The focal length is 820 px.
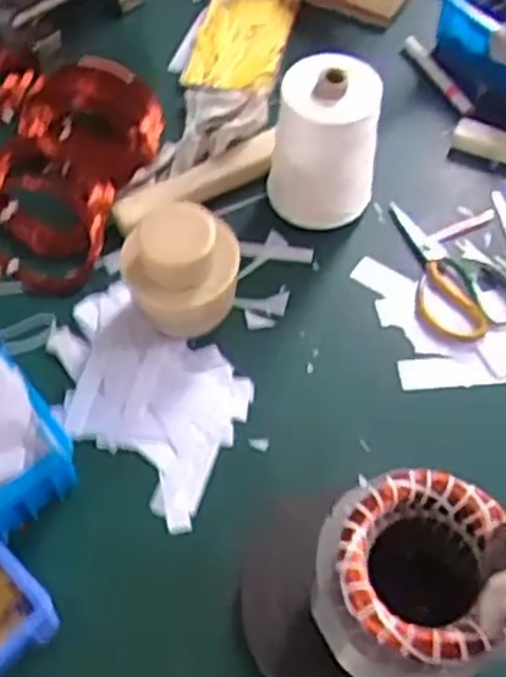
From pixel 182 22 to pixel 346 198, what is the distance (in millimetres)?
843

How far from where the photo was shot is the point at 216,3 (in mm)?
1143

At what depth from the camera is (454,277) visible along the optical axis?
35.38 inches

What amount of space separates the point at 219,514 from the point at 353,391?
17.9 centimetres

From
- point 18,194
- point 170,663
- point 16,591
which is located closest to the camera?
point 16,591

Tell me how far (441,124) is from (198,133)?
1.016ft

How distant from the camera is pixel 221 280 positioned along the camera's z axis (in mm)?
807

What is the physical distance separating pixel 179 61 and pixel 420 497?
709 mm

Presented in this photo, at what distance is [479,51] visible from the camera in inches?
40.60

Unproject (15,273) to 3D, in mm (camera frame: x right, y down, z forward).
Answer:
(-262, -71, 891)

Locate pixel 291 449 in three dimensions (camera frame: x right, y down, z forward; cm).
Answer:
(3.7, 10.6, 79.3)

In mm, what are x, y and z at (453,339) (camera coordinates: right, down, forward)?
(204, 1, 850)

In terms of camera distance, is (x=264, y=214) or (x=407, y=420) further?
(x=264, y=214)

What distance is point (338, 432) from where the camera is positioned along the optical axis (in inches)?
31.49

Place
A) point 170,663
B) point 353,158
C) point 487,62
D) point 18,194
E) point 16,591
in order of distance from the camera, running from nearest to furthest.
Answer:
point 16,591 → point 170,663 → point 353,158 → point 18,194 → point 487,62

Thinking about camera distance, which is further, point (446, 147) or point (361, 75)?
point (446, 147)

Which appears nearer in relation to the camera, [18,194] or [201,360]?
[201,360]

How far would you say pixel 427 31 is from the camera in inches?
42.65

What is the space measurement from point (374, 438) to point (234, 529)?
0.160m

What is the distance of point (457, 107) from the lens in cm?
105.6

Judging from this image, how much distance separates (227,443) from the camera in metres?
0.793

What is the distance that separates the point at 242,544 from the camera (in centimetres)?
77.9

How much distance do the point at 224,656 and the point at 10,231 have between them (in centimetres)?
50.1
